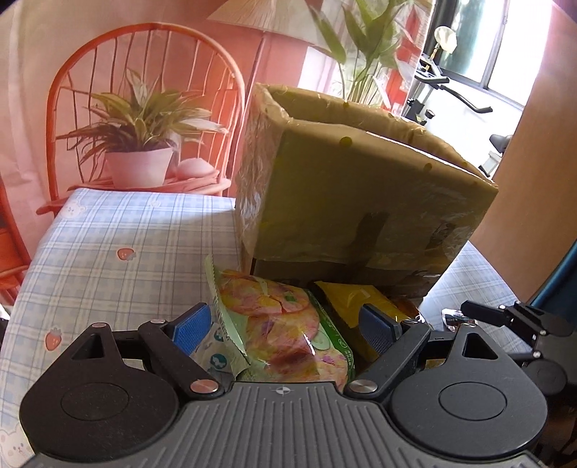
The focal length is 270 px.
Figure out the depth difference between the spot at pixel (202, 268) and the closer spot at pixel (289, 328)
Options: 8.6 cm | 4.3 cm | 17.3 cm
17.3 cm
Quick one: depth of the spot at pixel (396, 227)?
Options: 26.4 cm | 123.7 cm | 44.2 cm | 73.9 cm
26.4 cm
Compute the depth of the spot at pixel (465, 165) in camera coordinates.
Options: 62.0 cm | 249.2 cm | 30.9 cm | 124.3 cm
30.9 cm
